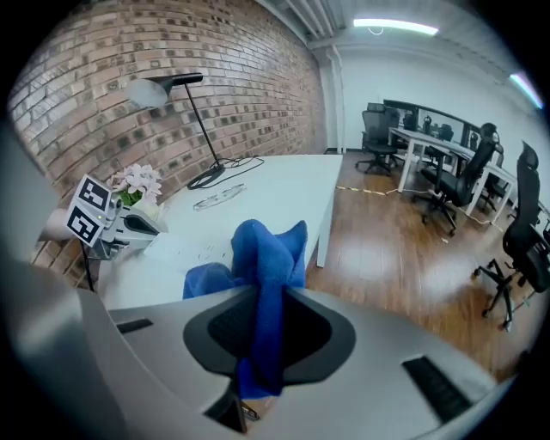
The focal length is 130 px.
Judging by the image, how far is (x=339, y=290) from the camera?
0.766 metres

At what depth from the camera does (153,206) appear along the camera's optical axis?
1.116 ft

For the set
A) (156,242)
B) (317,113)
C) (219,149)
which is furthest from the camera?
(317,113)

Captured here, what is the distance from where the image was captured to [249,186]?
35.7 cm

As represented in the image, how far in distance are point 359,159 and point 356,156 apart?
0.198 meters

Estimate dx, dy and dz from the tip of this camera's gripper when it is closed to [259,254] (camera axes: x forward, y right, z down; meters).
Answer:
(0.004, -0.006, -0.021)

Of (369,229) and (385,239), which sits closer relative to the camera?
(385,239)

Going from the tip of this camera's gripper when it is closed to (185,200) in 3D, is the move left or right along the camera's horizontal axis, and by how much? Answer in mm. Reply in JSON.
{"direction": "left", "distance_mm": 296}

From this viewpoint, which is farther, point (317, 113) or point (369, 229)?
point (317, 113)

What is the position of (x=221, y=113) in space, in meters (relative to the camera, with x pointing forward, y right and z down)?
(0.581, -0.294, -0.590)

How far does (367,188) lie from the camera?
1.584 meters

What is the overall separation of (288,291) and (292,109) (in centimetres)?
176.3

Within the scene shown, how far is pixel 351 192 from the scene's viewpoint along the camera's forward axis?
1.590 meters

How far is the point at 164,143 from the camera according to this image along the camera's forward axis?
0.398 meters

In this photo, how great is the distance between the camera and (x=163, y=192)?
45.1 centimetres

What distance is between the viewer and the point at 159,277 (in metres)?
0.165

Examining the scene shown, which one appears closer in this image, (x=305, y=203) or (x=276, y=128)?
(x=305, y=203)

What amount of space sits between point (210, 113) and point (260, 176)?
52.8 cm

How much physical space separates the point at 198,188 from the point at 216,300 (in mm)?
491

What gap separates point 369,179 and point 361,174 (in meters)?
0.217

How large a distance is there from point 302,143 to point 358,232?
1354 mm

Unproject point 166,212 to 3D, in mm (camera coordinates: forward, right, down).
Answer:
(357, -355, -20)

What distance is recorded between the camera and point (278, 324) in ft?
0.287

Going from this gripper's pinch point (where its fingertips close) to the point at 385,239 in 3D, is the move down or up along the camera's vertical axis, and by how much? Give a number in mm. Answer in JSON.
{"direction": "down", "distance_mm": 135}

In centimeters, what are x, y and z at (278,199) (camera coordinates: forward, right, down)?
(27.1, 0.9, -4.0)

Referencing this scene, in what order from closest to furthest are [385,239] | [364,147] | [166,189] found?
[166,189] < [385,239] < [364,147]

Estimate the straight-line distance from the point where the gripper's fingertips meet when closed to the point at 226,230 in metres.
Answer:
0.146
